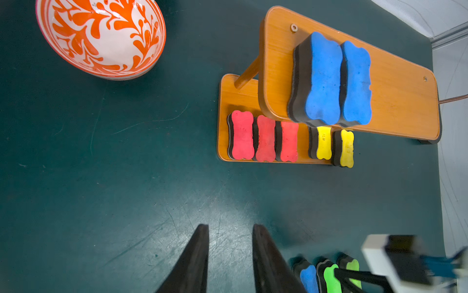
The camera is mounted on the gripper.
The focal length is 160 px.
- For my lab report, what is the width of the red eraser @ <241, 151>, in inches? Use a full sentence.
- Side to side, the width of the red eraser @ <241, 151> is about 1.4 inches.
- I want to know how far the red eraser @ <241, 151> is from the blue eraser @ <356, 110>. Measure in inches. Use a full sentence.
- Going straight from the red eraser @ <241, 151> to the blue eraser @ <356, 110> covers 5.7 inches.
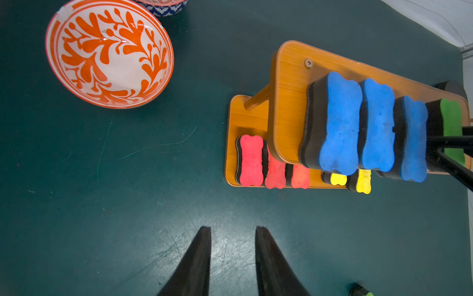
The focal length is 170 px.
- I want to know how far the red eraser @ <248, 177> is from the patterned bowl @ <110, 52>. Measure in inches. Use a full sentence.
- Going straight from the red eraser @ <248, 177> to the patterned bowl @ <110, 52> covers 9.1 inches.
